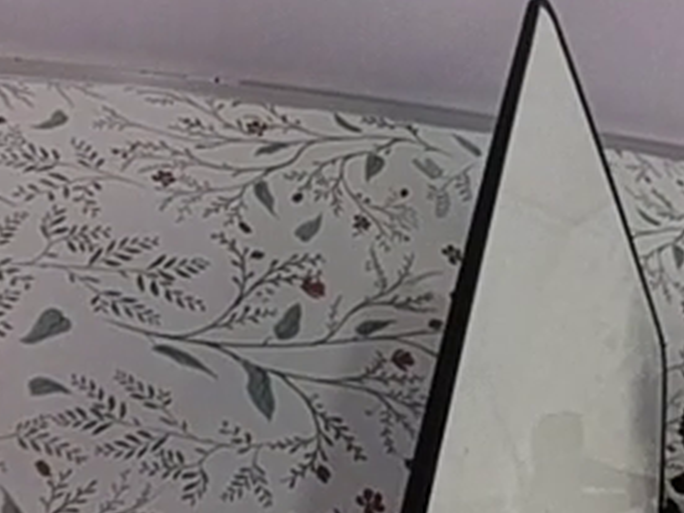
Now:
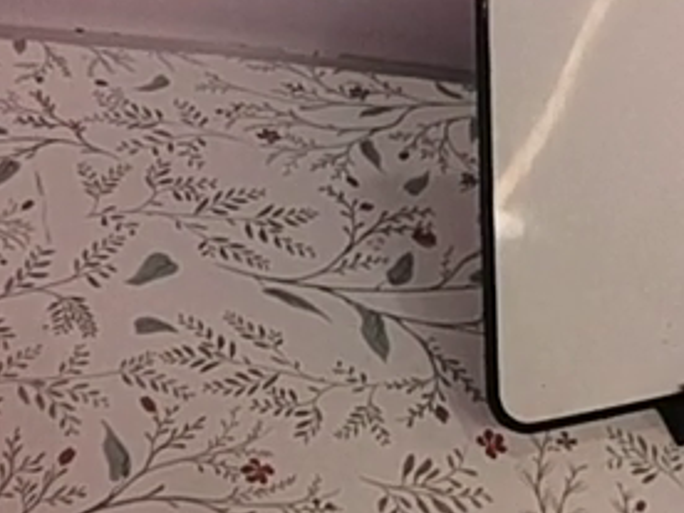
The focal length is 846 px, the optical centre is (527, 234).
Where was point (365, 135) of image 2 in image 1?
[260, 175]
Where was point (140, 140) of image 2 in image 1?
[36, 184]
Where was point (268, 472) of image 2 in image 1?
out of view
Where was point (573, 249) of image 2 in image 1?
hidden
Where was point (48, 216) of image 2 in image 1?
out of view
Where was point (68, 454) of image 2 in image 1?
out of view
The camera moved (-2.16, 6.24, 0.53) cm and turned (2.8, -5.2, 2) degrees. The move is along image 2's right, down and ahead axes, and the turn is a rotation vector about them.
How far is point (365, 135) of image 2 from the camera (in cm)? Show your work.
Same point in image 1: (260, 175)
Lens distortion: too large to triangulate
Estimated depth ≈ 58.6 cm
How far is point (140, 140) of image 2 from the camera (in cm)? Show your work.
Same point in image 1: (36, 184)
Lens distortion: too large to triangulate
Estimated depth ≈ 49.8 cm
